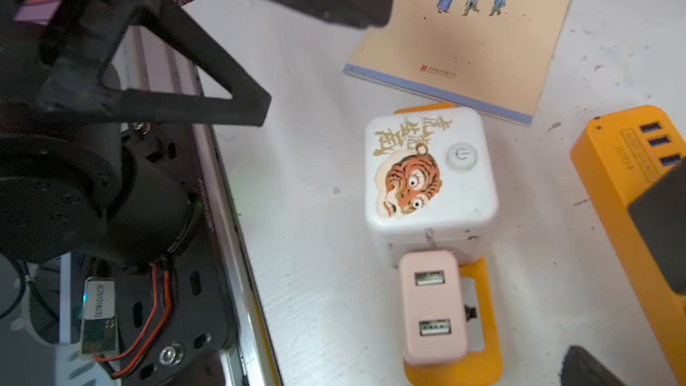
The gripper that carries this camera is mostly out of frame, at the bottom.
Do we move right or left to line up with the pink USB plug @ <433, 308>? Answer: right
How far past the fingertips, in the pointing direction, is the pink USB plug @ <433, 308> in cm? No need to be exact. Say it as you would aloud. Answer: four centimetres
